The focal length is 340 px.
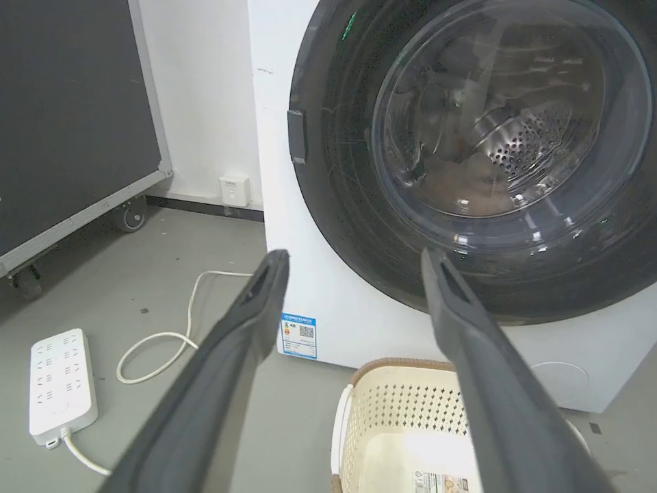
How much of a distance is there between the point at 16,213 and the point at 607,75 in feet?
3.477

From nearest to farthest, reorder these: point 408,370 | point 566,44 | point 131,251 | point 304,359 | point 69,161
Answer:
point 566,44
point 408,370
point 304,359
point 69,161
point 131,251

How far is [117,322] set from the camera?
0.812 metres

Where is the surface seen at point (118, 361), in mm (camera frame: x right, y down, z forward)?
(-427, 235, 718)

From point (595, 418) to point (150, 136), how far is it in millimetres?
1353

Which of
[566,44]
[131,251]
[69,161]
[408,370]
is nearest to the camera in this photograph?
[566,44]

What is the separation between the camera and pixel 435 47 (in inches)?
14.17

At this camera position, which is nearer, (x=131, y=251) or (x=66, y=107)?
(x=66, y=107)

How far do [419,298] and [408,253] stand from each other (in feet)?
0.217

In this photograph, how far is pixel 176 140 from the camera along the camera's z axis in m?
1.146

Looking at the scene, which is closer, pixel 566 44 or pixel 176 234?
pixel 566 44

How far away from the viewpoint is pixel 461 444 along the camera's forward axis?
0.537 meters

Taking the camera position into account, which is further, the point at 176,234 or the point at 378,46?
the point at 176,234

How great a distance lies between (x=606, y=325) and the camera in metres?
0.447

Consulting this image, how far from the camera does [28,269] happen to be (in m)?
0.838

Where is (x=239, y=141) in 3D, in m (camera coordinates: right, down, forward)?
(-0.280, -0.336, 1.087)

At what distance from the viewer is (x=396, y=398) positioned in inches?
21.20

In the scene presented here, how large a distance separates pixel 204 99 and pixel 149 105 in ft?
0.560

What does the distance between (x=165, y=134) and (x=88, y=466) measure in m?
0.951

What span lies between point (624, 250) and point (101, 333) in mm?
971

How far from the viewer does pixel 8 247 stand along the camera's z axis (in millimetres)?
739

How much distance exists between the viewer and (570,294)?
15.43 inches

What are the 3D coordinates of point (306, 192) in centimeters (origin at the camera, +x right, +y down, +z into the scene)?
(-2.7, -7.1, 43.9)
